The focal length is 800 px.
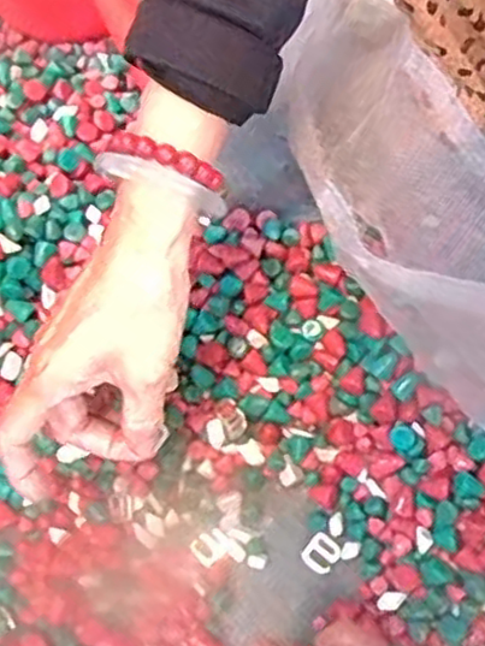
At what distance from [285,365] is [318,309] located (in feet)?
0.126

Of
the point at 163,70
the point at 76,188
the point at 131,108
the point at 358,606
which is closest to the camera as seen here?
the point at 163,70

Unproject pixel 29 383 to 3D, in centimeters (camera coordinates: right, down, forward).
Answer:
(-9.3, 2.6, 35.9)

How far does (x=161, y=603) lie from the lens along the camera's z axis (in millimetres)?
446

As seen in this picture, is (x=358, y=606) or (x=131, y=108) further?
(x=131, y=108)

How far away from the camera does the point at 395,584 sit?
436 millimetres

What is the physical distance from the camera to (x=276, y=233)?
489 millimetres

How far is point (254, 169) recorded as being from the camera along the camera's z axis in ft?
1.630

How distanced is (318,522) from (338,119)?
0.743 ft

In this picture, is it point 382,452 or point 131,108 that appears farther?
point 131,108

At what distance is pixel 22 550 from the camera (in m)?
0.464

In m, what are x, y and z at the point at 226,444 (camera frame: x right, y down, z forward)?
(-0.009, 0.070, 0.472)

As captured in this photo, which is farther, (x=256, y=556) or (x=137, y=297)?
(x=256, y=556)

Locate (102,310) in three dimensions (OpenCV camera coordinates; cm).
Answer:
(-6.1, -0.6, 35.5)

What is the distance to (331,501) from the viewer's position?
0.457 metres

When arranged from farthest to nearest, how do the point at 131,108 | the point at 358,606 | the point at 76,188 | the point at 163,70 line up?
the point at 131,108 → the point at 76,188 → the point at 358,606 → the point at 163,70

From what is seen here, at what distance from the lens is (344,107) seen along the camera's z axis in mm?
429

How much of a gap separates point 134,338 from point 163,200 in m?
0.063

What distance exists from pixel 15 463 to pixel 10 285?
136 millimetres

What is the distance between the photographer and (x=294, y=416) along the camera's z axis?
47.9 cm

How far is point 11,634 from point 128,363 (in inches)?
7.23

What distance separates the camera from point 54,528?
18.29 inches
